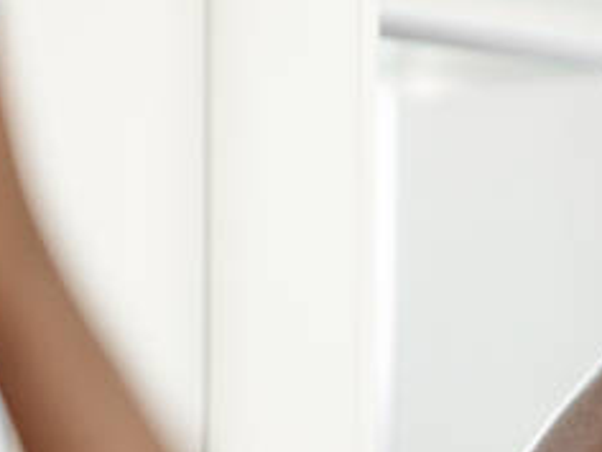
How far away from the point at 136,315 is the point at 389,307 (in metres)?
0.25

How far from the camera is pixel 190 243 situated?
1520mm

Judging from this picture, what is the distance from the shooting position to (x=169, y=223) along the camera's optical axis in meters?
1.50

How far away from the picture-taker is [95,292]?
1445 mm

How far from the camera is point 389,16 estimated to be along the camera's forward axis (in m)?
1.36

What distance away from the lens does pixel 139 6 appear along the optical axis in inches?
58.6

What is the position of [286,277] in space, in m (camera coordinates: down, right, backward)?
(0.05, -0.01, -1.47)

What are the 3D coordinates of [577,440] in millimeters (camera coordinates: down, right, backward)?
(157, 202, -1164)

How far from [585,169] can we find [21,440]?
3.03 feet

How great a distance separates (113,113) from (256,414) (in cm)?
30

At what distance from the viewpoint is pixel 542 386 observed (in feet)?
3.98

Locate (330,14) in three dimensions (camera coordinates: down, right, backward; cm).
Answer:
(-18, 3, -143)

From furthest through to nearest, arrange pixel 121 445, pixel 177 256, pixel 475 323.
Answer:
pixel 177 256, pixel 475 323, pixel 121 445

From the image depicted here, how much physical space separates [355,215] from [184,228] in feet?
0.65

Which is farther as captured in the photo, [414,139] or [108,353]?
[414,139]

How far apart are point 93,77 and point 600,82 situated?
48cm

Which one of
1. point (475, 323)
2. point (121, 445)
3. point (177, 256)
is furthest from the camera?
point (177, 256)

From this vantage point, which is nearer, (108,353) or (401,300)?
(108,353)

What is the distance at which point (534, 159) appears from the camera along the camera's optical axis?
1268mm

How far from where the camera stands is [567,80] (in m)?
1.18

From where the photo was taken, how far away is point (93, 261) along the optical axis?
145 cm

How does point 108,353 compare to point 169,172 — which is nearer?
point 108,353

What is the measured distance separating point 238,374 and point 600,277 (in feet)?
1.47
